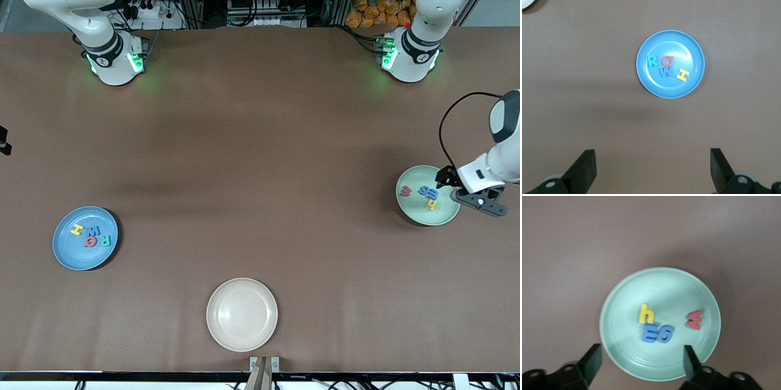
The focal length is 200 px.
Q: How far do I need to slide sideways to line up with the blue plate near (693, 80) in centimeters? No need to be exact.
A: right by 9
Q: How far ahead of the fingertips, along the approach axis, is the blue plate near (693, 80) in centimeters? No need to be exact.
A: 42
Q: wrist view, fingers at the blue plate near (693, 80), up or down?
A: up
